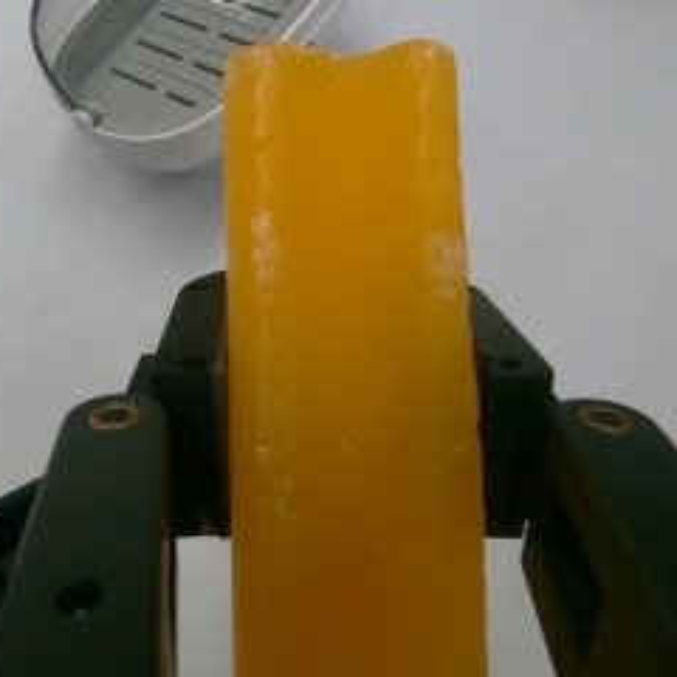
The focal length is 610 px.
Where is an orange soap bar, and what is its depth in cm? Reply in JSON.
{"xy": [345, 351], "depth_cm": 8.0}
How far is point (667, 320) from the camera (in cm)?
24.7
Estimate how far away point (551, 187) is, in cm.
26.1
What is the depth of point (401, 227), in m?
0.083
